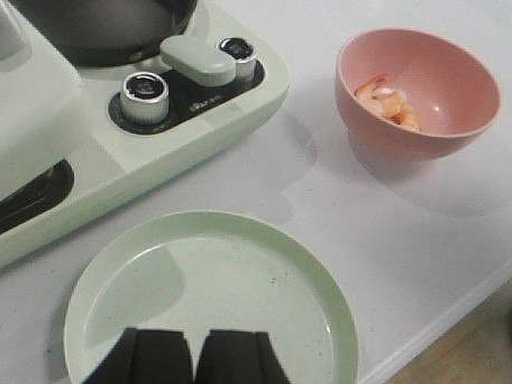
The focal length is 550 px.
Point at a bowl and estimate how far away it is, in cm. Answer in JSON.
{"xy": [449, 89], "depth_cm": 48.9}
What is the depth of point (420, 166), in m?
0.477
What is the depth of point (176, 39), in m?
0.395
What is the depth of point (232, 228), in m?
0.402
